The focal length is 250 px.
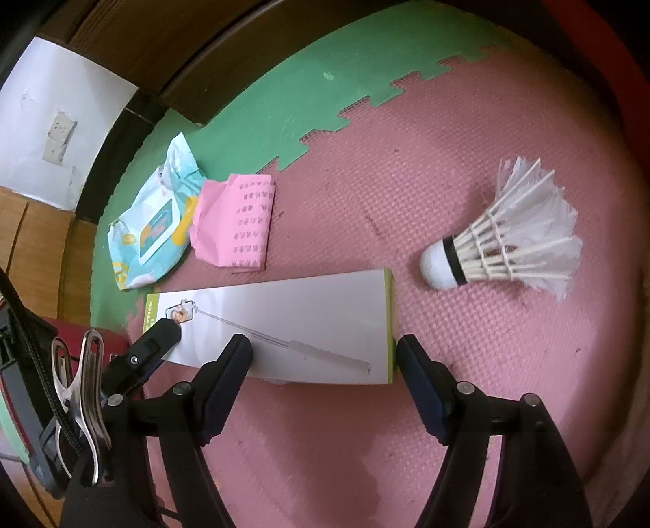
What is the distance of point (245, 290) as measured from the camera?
13.3 centimetres

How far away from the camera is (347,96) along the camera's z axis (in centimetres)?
19.2

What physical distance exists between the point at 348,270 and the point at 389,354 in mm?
72

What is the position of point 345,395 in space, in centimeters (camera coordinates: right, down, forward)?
(1.3, 7.9, 14.7)

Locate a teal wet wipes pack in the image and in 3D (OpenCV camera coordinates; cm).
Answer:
(150, 232), at (-22.4, -5.1, 26.2)

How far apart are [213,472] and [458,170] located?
1.185 ft

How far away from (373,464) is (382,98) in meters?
0.284

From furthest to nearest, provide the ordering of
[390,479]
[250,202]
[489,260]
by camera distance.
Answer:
[250,202]
[390,479]
[489,260]

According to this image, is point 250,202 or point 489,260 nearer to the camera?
point 489,260

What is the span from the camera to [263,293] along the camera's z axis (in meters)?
0.129

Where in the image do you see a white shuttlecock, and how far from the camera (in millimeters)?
(504,244), 89 millimeters

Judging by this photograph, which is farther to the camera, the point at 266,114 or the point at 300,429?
the point at 266,114

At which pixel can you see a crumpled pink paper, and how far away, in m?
(240, 223), 0.188 m

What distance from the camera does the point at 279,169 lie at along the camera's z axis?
0.684 feet

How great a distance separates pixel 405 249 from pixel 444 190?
4.8 centimetres

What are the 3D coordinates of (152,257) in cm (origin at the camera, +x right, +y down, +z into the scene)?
(-20.8, -1.7, 25.0)

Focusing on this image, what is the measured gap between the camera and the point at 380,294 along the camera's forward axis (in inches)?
4.29

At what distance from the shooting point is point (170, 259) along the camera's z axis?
231mm

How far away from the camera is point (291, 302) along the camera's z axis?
0.122 metres

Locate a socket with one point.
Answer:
(57,130)

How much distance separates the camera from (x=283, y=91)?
23.7 cm
